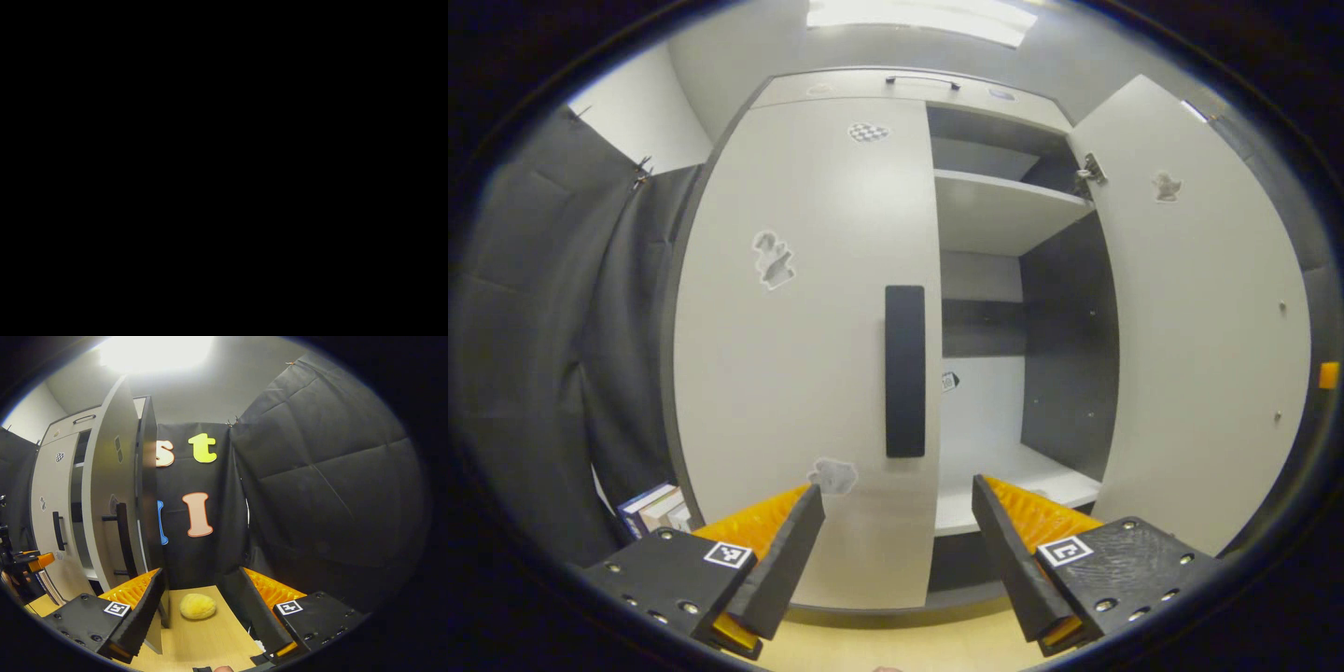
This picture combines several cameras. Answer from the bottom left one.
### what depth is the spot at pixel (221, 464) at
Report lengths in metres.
About 1.044 metres.

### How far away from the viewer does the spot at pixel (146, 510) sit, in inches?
Looks like 15.1 inches.

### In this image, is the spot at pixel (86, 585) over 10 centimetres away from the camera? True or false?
true

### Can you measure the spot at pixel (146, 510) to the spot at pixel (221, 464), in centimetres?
It's about 76.7 centimetres.

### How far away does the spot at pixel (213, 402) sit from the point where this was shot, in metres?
Estimated at 1.125 metres.

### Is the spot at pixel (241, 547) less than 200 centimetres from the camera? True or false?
true

